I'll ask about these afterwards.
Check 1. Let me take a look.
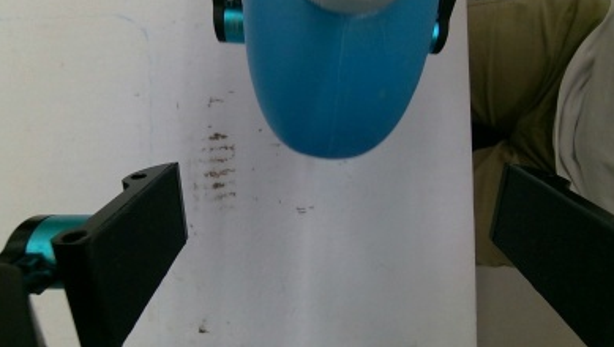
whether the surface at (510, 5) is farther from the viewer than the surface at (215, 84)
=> yes
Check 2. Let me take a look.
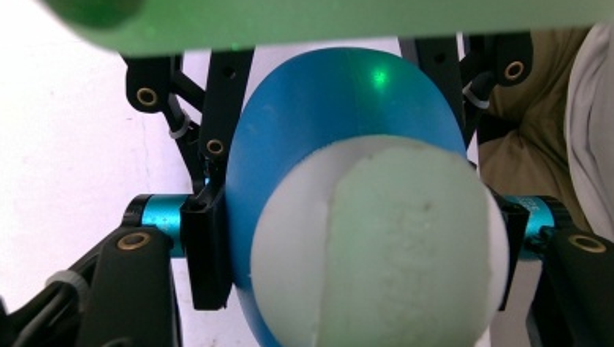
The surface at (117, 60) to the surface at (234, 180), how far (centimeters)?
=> 28.7
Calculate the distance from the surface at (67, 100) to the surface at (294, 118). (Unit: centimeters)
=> 32.1
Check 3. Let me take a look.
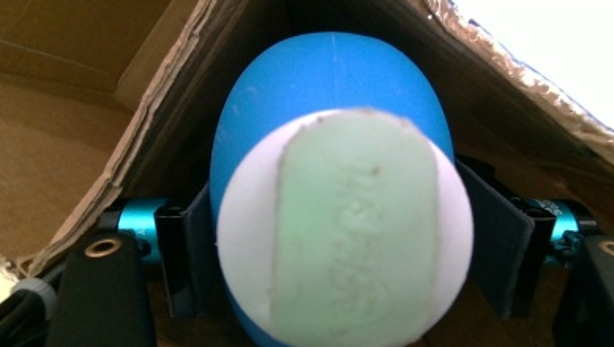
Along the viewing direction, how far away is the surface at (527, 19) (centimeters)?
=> 21.4
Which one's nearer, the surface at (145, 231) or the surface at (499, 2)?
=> surface at (145, 231)
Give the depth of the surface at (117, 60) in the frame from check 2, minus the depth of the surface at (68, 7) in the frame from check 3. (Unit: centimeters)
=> 14.6
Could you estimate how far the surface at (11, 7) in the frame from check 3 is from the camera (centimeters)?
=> 13.8
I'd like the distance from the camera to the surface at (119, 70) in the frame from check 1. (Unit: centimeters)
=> 31.5
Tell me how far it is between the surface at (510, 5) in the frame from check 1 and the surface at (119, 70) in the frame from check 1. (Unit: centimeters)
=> 48.5
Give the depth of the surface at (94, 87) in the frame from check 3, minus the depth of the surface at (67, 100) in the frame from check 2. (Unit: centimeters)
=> -10.7
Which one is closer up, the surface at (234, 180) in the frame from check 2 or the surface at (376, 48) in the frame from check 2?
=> surface at (234, 180) in the frame from check 2
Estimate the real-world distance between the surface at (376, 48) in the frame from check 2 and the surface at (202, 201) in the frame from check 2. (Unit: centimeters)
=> 26.2
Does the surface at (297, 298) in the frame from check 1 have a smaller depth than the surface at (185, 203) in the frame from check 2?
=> no
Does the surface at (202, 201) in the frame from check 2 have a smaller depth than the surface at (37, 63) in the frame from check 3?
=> yes
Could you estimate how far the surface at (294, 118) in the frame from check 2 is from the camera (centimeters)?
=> 7.7
